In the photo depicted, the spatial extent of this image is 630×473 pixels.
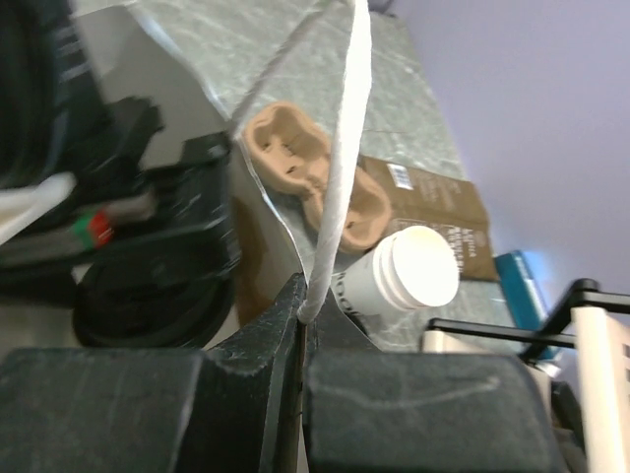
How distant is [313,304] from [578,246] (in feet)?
2.171

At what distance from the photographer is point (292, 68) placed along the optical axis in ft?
2.006

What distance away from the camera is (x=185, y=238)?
4.12 inches

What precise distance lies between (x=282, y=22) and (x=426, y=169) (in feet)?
1.153

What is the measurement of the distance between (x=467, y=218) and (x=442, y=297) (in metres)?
0.302

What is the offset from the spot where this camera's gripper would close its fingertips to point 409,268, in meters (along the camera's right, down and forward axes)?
(0.095, 0.017, 0.248)

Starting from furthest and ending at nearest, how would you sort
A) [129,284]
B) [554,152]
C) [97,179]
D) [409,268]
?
[554,152] > [409,268] > [129,284] > [97,179]

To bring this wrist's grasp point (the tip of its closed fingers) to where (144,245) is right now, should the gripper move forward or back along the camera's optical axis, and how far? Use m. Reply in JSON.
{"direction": "back", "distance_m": 0.044}

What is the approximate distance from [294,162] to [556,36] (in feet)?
1.506

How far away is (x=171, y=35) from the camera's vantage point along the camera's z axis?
0.516 meters

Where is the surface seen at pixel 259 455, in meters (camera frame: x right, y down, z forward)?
(-0.010, 0.035, 0.061)

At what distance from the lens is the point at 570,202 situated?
0.620m

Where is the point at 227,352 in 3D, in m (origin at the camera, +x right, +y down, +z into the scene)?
(-0.019, 0.023, 0.076)

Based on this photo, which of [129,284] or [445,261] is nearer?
[129,284]

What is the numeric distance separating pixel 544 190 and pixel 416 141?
23.2 cm

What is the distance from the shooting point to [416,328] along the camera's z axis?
22.07 inches

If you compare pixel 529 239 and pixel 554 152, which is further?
pixel 529 239

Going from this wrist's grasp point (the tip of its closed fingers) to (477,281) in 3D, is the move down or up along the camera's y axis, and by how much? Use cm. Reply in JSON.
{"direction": "down", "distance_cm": 6.2}

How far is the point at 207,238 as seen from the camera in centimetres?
10.5

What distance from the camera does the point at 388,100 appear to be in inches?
27.92

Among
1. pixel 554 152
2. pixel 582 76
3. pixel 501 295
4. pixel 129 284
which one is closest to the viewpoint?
pixel 129 284

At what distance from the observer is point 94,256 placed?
10.6 cm

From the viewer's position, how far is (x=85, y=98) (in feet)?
0.387

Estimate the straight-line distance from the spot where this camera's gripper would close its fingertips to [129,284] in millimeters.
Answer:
120

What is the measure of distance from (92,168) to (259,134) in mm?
385

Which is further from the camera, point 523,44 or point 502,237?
point 502,237

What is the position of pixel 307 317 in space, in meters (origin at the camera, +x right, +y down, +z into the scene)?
(-0.004, 0.021, 0.100)
